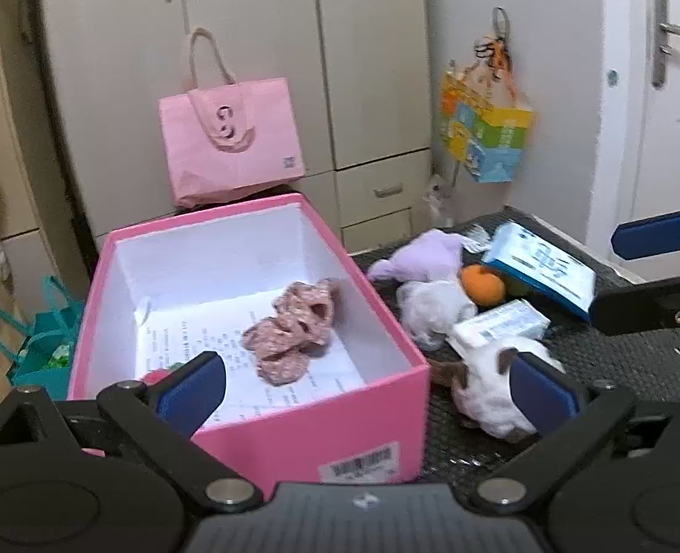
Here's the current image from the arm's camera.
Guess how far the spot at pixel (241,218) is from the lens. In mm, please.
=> approximately 466 mm
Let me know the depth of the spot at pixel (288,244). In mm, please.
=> approximately 496 mm
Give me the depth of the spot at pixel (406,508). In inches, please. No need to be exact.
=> approximately 2 in
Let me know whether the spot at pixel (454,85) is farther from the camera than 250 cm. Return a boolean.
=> false
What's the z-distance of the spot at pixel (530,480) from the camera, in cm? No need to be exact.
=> approximately 6 cm
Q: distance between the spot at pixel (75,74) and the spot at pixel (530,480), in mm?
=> approximately 1178 mm
